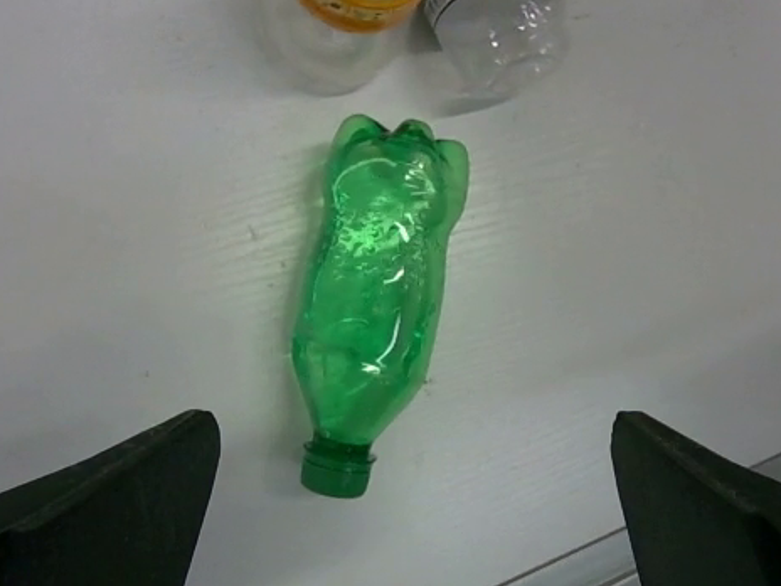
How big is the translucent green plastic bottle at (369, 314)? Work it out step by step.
Physical span: about 15.6 cm
Opposite edges: (333, 496), (408, 121)
Span in the image = sqrt((408 - 333)^2 + (496 - 121)^2) = 382 px
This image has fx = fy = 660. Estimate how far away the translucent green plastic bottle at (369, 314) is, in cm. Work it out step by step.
Distance from the camera = focal length * physical span / span in the image = 660 * 15.6 / 382 = 27.0 cm
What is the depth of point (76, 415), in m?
0.275
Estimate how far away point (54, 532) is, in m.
0.088
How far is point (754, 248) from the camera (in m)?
0.379
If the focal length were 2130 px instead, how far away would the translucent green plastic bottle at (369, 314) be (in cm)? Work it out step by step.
Distance from the camera = focal length * physical span / span in the image = 2130 * 15.6 / 382 = 87.0 cm
